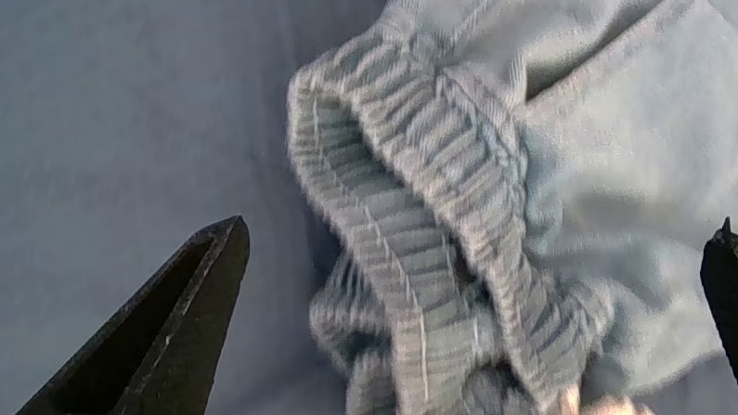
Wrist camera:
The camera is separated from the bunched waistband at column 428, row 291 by 200 mm.
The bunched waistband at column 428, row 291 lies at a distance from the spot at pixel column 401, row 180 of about 39 mm.
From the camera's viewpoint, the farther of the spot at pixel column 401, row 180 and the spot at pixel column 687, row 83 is the spot at pixel column 687, row 83.
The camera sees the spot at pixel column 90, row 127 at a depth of 207 mm.
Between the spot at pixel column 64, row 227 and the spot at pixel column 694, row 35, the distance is 272 mm.
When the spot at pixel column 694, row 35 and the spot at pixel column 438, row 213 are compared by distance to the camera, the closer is the spot at pixel column 438, row 213.
